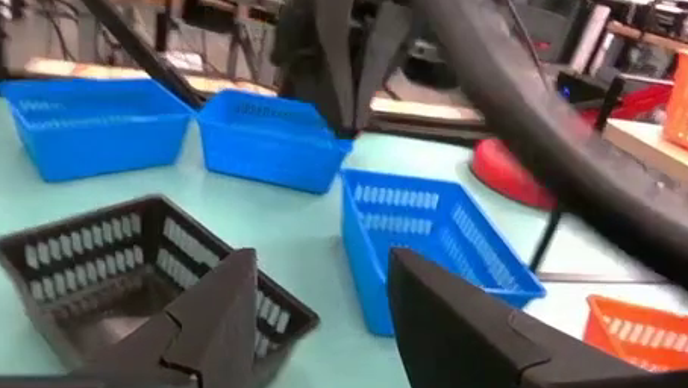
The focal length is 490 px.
the spot at 487,184/the spot at 149,291 closer to camera - The spot at 149,291.
nearest pick (the spot at 341,87, the spot at 393,162) - The spot at 341,87.
lens-to-spot at 320,331 distance - 33.0 cm.
distance from the spot at 149,291 to the spot at 393,162 - 34.3 cm.
measured depth of the spot at 49,82 - 45.3 cm.
3D distance between the spot at 320,331 and the spot at 341,87 - 16.7 cm.
depth at the spot at 558,26 - 421.0 cm.
the spot at 49,82 ↔ the spot at 487,184 distance - 48.2 cm.
